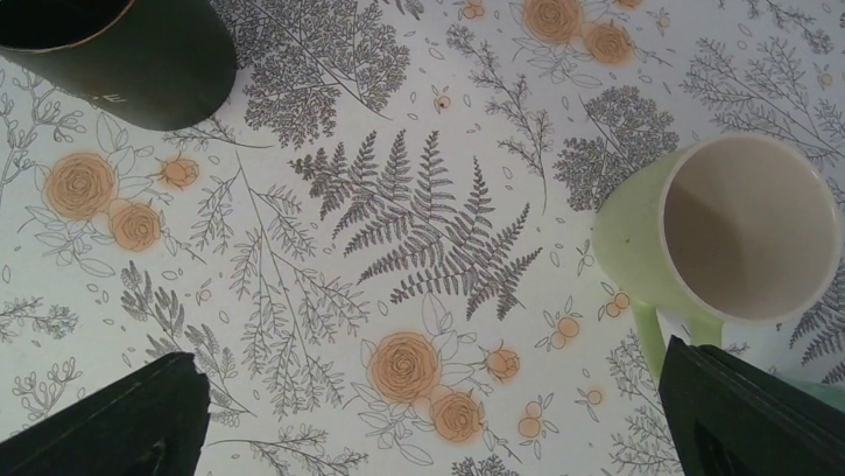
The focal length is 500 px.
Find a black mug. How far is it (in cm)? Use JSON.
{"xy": [114, 32], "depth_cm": 19.7}
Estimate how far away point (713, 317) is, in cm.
20.6
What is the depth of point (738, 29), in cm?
33.5
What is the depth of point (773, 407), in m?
0.07
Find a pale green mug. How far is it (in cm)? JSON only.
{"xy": [718, 225], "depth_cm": 27.4}
